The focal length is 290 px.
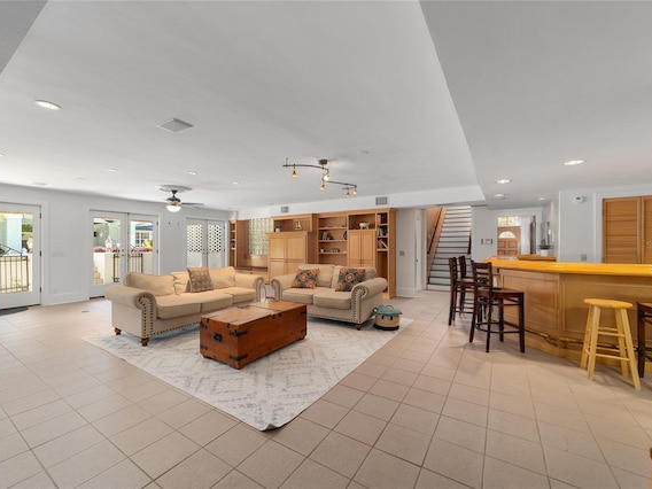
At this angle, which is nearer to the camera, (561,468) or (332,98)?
(561,468)

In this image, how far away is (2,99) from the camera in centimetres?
236

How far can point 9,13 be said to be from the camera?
128cm

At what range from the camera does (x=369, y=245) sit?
735 cm

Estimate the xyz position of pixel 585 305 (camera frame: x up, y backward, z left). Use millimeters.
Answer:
(-709, -3466, -2999)

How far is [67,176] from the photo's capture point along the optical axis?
504cm

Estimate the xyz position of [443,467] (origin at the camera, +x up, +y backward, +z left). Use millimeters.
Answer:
(-1345, -1791, -707)

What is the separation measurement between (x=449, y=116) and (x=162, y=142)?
3.14m

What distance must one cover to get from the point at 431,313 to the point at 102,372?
504cm

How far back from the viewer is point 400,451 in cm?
192

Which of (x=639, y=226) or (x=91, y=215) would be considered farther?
(x=91, y=215)

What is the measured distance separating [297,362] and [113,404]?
67.7 inches

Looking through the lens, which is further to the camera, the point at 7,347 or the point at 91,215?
the point at 91,215

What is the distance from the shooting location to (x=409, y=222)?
24.9 feet

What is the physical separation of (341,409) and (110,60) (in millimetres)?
2997

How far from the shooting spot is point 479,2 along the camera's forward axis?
1.23 m

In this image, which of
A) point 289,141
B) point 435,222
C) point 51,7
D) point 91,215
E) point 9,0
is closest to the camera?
point 9,0

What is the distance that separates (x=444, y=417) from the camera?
2296mm

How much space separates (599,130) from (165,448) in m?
4.24

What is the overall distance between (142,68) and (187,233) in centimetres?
826

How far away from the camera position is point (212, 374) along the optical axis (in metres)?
2.98

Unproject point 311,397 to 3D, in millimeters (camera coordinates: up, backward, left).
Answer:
(-1334, -2565, 127)

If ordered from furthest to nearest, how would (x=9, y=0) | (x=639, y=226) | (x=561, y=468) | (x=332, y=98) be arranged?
(x=639, y=226)
(x=332, y=98)
(x=561, y=468)
(x=9, y=0)
